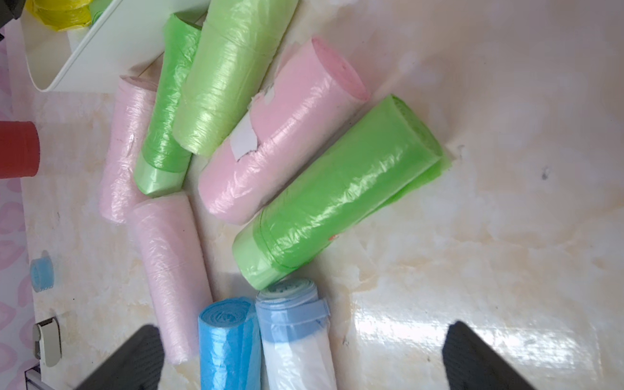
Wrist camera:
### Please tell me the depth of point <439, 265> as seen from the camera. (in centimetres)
19.7cm

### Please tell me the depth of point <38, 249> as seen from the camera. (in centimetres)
56.0cm

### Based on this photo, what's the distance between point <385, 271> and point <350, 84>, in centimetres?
11.3cm

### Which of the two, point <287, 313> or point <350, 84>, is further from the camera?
Point <287, 313>

